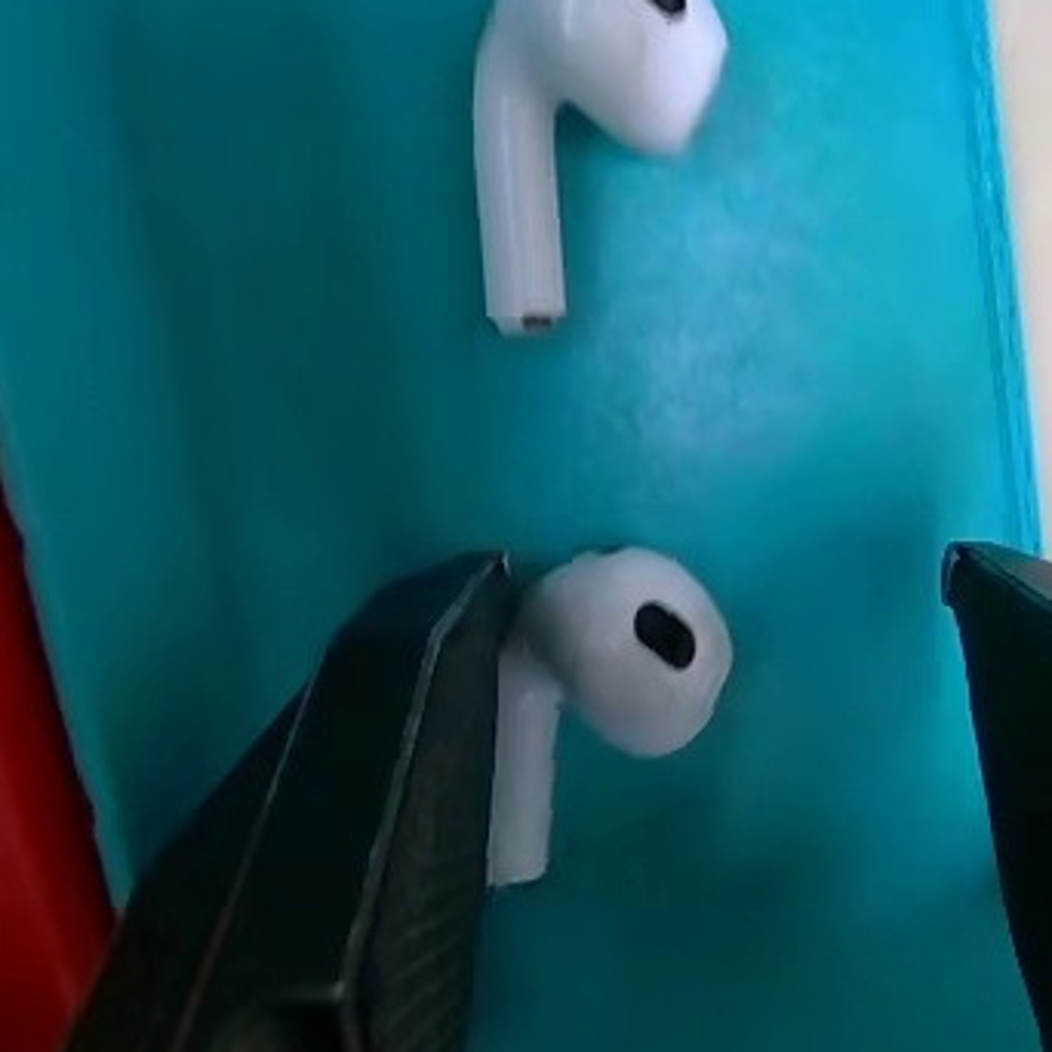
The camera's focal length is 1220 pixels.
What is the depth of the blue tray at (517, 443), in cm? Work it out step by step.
Physical span ≈ 8.3 cm
Opposite edges: (11, 497), (1020, 390)
Apparent span = √((1020 − 11)² + (497 − 390)²) = 1015 px
Depth = focal length × physical span / apparent span = 1220 × 8.3 / 1015 = 10.0 cm
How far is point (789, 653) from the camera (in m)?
0.11
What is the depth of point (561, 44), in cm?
8.9
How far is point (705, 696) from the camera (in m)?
0.10
